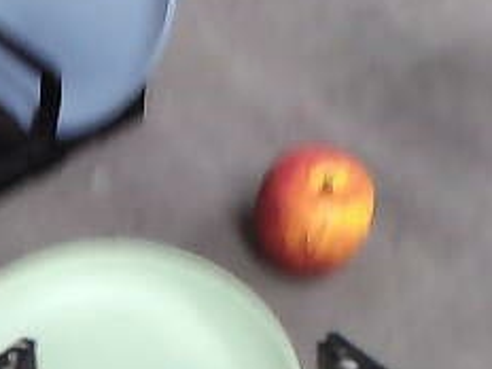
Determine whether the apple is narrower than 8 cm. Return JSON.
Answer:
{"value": true}
